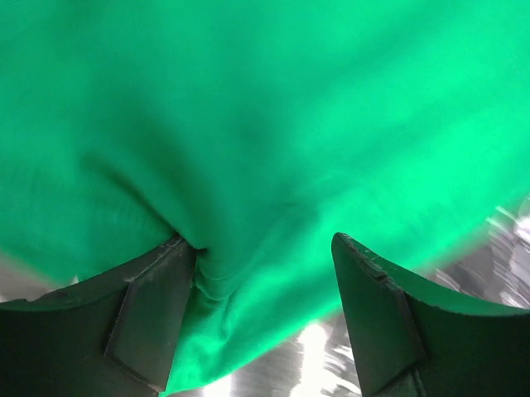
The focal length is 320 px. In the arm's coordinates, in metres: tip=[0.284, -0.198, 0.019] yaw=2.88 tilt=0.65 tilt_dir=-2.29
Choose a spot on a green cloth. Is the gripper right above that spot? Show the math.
Green cloth: at (258, 128)
Going straight down, the gripper lands at: (256, 235)
Error right in the image ~ 0.001 m
Error up in the image ~ 0.051 m
Image right, in the arm's axes = (cos(yaw), sin(yaw)) = (cos(2.88), sin(2.88)) = (-0.966, 0.259)
Image up, in the arm's axes = (-sin(yaw), cos(yaw)) = (-0.259, -0.966)
Move = error right * image right + error up * image up = 0.001 * (-0.966, 0.259) + 0.051 * (-0.259, -0.966) = (-0.014, -0.049) m
Goal = tip + move = (0.284, -0.198) + (-0.014, -0.049) = (0.270, -0.247) m
Length of the move = sqrt((-0.014)**2 + (-0.049)**2) = 0.051 m
Lined up (within 0.02 m)? 0.051 >= 0.02, so no
